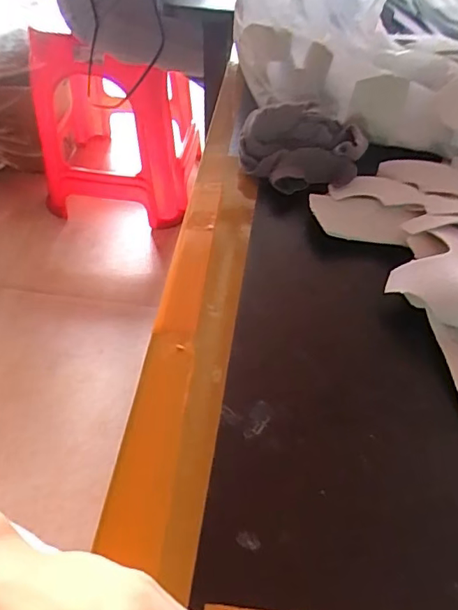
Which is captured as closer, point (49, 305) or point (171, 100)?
point (49, 305)

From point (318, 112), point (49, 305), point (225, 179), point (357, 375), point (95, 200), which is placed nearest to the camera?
point (357, 375)

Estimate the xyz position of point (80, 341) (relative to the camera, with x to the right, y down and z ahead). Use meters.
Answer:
(-0.343, 0.085, 1.215)

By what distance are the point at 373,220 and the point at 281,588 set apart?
0.228 meters

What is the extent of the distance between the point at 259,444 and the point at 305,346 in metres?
0.064

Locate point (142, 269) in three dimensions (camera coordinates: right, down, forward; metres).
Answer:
(-0.230, -0.095, 1.391)

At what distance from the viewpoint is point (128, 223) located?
1.435 meters

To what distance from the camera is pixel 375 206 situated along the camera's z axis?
1.154ft

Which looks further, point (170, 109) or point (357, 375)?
point (170, 109)

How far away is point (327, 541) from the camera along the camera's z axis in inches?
8.98

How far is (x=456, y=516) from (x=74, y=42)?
1210 mm

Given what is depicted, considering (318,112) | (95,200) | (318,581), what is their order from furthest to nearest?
1. (95,200)
2. (318,112)
3. (318,581)

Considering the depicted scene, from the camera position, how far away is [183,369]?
0.284 metres

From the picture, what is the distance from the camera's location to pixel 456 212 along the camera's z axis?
329mm

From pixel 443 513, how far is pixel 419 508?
1.1cm

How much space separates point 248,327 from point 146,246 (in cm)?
119.3

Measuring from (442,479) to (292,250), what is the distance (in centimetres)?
16.3

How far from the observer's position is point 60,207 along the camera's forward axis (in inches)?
55.63

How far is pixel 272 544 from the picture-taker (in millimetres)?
227

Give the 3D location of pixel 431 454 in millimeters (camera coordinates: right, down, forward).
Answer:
(98, 72, 255)

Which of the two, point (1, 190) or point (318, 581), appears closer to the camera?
point (318, 581)

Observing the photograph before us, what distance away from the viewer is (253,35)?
0.420m

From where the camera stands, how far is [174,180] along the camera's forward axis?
1380 millimetres
